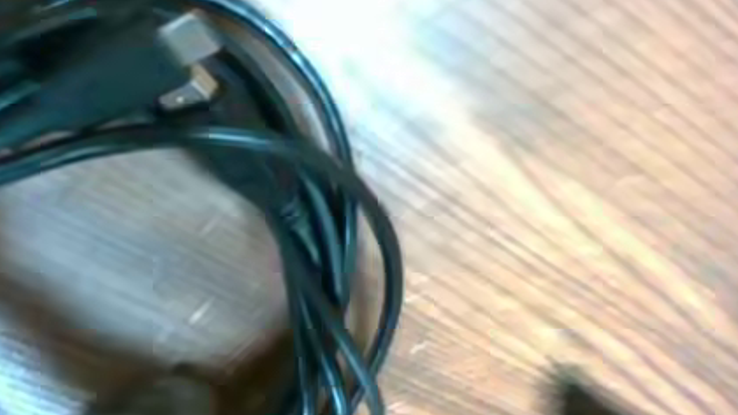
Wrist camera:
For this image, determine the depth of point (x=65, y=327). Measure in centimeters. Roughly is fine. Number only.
13
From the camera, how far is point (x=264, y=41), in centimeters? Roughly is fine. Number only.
13
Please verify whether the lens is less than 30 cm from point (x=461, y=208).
yes
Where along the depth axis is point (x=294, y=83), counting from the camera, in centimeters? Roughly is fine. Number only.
14
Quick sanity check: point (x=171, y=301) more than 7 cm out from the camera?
yes
